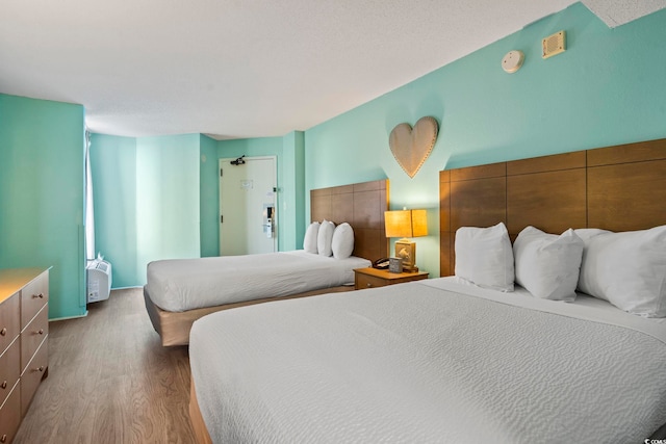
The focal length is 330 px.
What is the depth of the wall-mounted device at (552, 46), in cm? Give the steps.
Edges: (565, 31), (542, 58)
Actual span ≈ 22.6 cm
Span in the image = √((565 − 542)² + (58 − 31)²) = 35 px
Distance = focal length × actual span / span in the image = 330 × 22.6 / 35 = 213.1 cm
